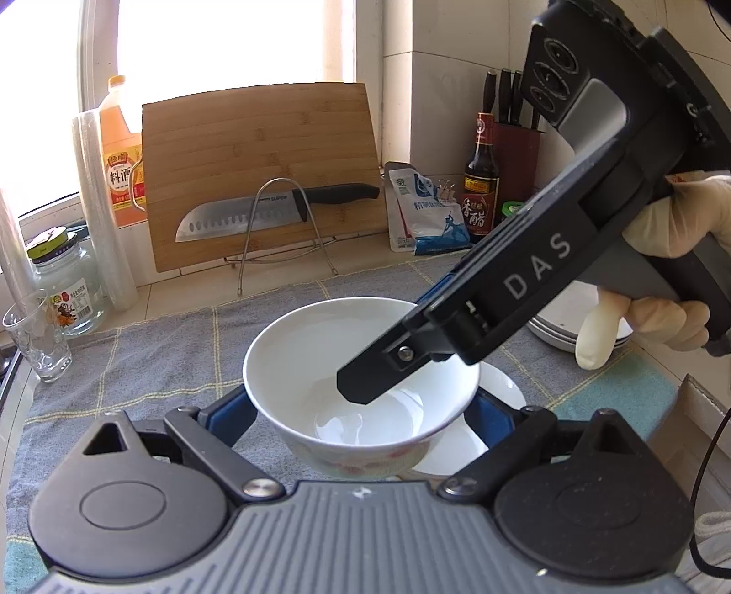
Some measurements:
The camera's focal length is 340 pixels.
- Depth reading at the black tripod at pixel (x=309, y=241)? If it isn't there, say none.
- none
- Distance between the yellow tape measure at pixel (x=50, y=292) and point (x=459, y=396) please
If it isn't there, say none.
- none
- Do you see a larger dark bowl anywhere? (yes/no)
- No
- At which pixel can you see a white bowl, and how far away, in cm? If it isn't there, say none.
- (x=320, y=366), 18.6cm
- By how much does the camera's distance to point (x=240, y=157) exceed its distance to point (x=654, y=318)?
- About 31.4cm.
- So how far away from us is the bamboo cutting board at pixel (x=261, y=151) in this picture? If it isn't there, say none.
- About 43.2cm from the camera.
